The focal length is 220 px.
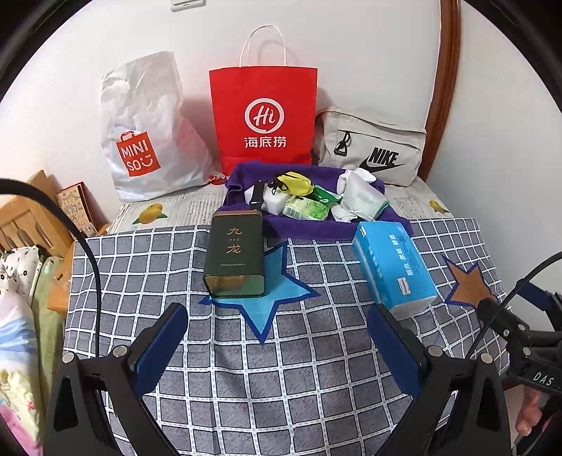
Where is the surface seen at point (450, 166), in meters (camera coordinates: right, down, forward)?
(0.627, -0.279, 0.558)

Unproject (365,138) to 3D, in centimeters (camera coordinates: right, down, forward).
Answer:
(22.0, -26.2, 45.9)

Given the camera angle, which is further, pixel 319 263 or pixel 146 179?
pixel 146 179

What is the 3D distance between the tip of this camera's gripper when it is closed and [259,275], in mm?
136

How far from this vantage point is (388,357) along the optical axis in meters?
0.078

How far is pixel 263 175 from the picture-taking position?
49.8cm

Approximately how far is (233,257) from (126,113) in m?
0.346

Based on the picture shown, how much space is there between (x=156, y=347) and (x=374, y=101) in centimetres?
75.1

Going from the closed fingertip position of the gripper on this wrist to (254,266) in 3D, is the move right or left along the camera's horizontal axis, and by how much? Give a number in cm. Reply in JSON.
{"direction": "left", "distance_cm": 2.8}

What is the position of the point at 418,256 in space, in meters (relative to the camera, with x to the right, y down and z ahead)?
(0.222, 0.021, 0.288)

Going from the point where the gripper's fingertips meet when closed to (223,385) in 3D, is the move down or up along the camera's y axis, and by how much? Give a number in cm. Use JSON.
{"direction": "down", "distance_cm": 13.2}

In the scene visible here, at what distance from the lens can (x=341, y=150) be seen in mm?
482

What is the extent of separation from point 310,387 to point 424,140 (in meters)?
0.684

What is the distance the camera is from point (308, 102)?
0.392m

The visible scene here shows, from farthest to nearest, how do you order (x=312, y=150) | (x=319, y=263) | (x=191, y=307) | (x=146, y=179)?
(x=312, y=150), (x=146, y=179), (x=319, y=263), (x=191, y=307)

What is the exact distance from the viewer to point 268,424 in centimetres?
18.3

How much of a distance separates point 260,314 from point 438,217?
1.663 feet

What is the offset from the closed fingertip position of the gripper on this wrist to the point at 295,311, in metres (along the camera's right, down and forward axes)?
(0.026, 0.060, 0.159)

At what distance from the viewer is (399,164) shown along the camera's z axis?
492 mm

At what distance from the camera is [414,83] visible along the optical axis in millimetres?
455

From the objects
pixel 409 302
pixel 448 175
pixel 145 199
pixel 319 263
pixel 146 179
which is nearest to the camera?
pixel 409 302

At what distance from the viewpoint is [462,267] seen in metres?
0.344

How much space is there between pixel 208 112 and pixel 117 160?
0.281 m

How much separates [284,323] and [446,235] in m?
0.422

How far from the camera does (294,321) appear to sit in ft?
0.920

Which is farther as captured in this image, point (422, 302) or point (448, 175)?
point (448, 175)

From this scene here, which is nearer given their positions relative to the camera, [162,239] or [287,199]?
[162,239]
